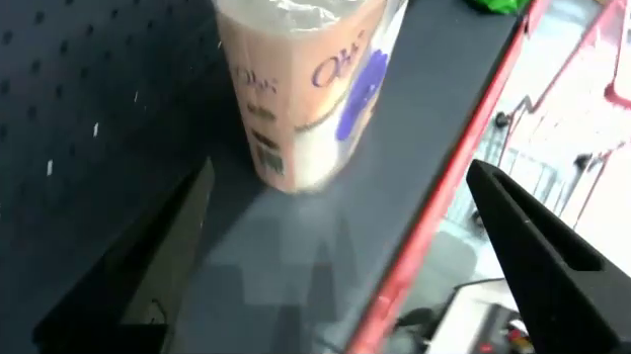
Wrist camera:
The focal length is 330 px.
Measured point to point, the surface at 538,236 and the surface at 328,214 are 8.8 inches apart.
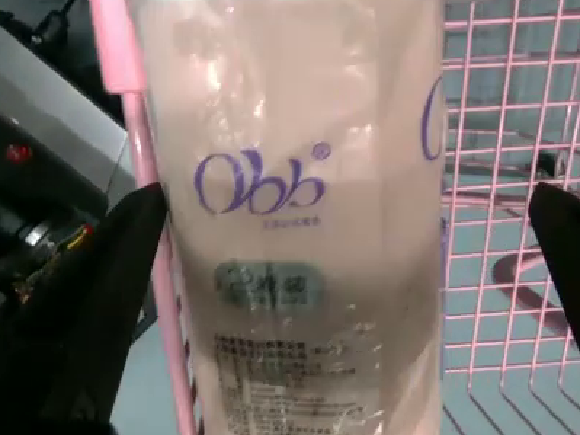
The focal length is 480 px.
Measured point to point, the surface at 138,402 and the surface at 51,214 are 19.6 inches apart.
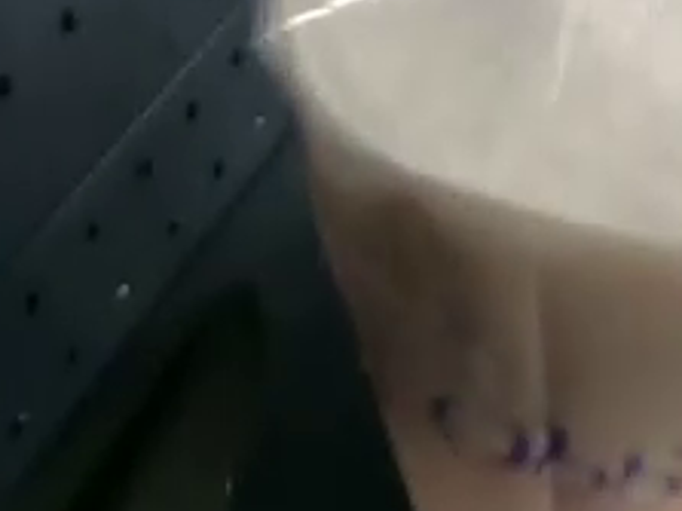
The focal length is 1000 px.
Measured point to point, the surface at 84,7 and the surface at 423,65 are 8.6 inches apart.
